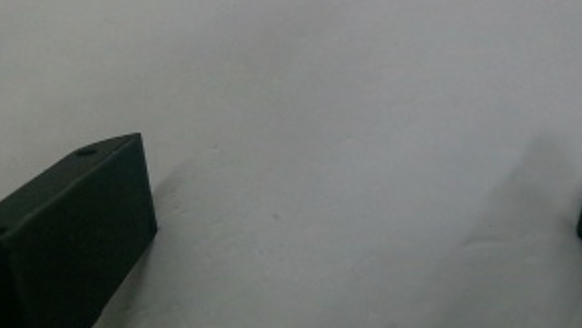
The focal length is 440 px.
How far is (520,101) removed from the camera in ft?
0.347

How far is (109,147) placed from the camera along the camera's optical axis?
8.2 cm

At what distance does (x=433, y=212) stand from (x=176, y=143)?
0.205 feet

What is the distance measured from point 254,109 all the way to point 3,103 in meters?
0.062

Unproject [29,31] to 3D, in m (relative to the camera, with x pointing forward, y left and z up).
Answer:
(0.125, 0.070, 0.036)

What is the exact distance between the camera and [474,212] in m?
0.095

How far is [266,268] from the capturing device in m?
0.094

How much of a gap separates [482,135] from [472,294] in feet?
0.126

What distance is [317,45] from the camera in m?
0.117

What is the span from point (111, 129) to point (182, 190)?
25mm

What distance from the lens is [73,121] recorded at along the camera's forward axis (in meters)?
0.112

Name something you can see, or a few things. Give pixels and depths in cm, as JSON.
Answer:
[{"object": "white mat", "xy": [345, 73], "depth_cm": 11.3}]

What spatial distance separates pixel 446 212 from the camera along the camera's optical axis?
9.6cm

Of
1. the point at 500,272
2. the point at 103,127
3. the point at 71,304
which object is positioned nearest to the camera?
the point at 71,304

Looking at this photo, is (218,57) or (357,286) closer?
(357,286)

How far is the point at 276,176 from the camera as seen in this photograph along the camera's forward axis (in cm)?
10.3

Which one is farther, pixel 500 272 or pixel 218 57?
pixel 218 57

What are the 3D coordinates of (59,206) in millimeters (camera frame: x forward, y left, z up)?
(67, 33, -6)
